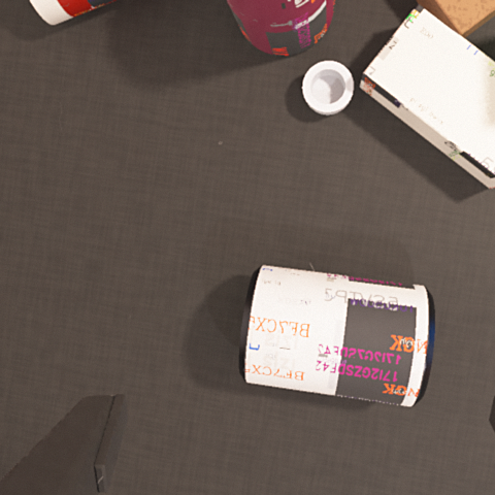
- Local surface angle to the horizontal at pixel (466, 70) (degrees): 0 deg
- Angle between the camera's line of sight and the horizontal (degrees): 82 deg
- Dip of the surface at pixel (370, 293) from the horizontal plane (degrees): 57 deg
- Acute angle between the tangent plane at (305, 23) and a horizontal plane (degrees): 90 deg
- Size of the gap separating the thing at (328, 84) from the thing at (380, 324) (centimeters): 10.3cm
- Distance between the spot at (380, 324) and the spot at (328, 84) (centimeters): 16.6cm
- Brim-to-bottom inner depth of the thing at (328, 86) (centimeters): 1.5cm
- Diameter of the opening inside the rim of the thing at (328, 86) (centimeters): 2.3cm
